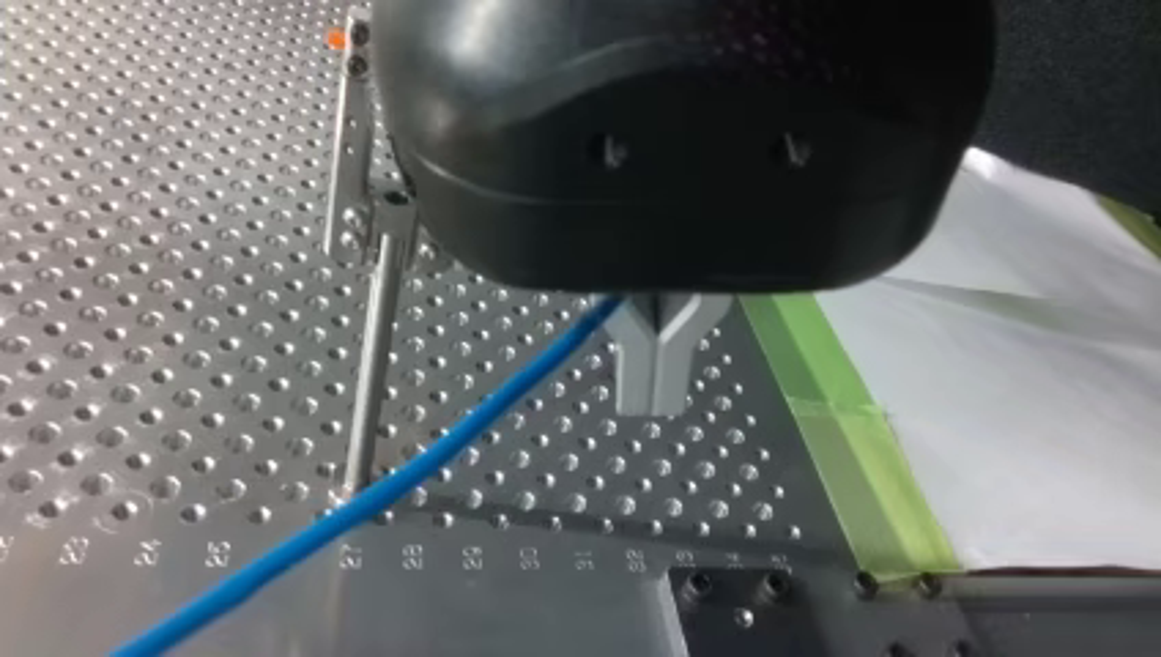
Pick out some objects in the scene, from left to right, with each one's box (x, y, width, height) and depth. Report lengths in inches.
- metal post stand: [342, 233, 63, 262], 8.8 in
- black metal bracket: [668, 567, 493, 90], 11.4 in
- green masking tape: [742, 296, 219, 284], 14.0 in
- white paper sheet: [819, 153, 342, 416], 19.2 in

